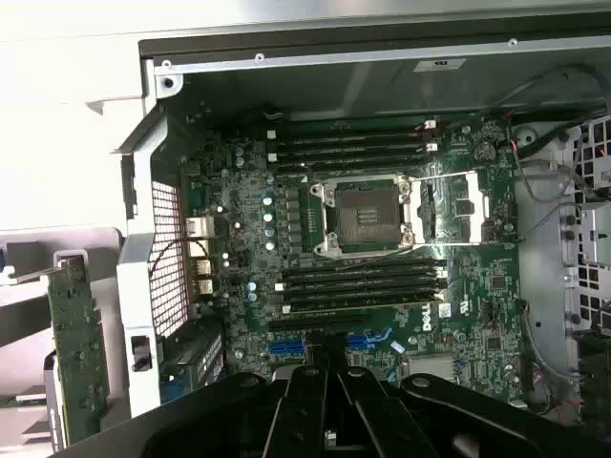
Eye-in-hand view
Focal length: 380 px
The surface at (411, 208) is 2 cm above the work surface.
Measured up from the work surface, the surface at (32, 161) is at 0 cm.
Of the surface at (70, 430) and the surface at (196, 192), the surface at (70, 430) is higher.
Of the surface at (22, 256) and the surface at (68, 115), the surface at (68, 115) is lower.
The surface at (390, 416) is 28 cm above the work surface.
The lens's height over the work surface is 36 cm.
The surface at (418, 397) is 27 cm above the work surface.
